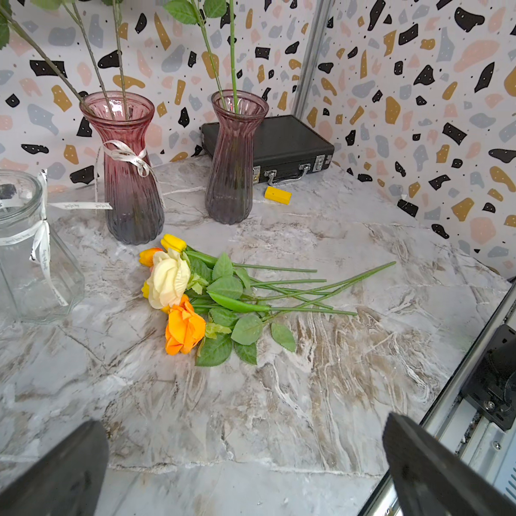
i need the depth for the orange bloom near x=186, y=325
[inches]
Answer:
roughly 15.8 inches
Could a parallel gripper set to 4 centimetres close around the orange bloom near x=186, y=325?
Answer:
no
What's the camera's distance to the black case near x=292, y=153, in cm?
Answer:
roughly 70.5 centimetres
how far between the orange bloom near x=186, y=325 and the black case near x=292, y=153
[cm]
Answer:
roughly 49.4 centimetres
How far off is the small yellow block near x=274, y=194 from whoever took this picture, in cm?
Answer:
roughly 67.3 centimetres
